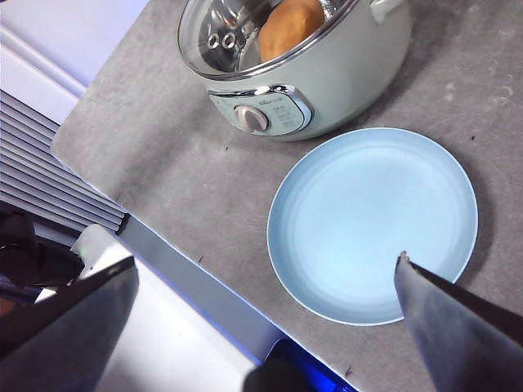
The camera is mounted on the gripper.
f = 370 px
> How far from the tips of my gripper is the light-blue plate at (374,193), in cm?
The fingertips are 26.9 centimetres from the light-blue plate at (374,193).
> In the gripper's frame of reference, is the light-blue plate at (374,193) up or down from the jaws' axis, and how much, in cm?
The up/down move of the end effector in its own frame that lines it up with the light-blue plate at (374,193) is 6.3 centimetres down.
